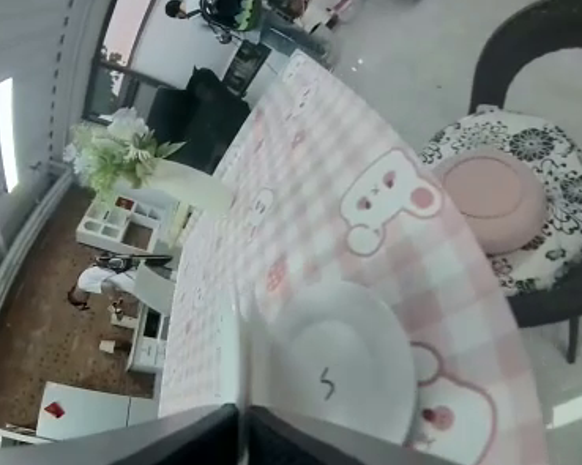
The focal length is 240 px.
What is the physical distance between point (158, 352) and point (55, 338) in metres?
1.368

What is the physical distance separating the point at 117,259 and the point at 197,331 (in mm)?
2237

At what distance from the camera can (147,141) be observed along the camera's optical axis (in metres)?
0.364

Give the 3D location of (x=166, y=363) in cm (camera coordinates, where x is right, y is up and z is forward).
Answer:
(-34.3, -35.6, 53.2)

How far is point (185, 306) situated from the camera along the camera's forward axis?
559 mm

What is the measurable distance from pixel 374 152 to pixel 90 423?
2.657 metres

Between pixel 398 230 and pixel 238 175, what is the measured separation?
0.435 m

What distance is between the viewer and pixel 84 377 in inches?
68.36

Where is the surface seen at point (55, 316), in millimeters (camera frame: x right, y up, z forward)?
(-2861, -872, 1930)

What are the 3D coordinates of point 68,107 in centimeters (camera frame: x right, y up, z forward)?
(-305.8, 206.2, 253.3)

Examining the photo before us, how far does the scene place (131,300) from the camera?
108.07 inches

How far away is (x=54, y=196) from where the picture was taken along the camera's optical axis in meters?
2.609

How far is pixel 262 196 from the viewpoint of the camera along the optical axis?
1.268 feet

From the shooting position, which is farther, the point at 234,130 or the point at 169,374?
the point at 234,130

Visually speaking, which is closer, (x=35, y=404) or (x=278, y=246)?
(x=278, y=246)

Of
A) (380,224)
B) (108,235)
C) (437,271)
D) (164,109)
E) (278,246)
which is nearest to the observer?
(437,271)

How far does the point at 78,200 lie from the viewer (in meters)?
3.125

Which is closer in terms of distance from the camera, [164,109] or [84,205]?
[164,109]

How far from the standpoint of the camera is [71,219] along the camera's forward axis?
285.0 cm

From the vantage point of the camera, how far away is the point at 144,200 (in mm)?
3703

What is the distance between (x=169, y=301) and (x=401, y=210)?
193.3 cm

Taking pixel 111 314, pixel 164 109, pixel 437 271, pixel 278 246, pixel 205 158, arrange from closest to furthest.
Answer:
pixel 437 271 < pixel 278 246 < pixel 164 109 < pixel 205 158 < pixel 111 314

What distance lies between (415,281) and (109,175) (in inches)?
17.57
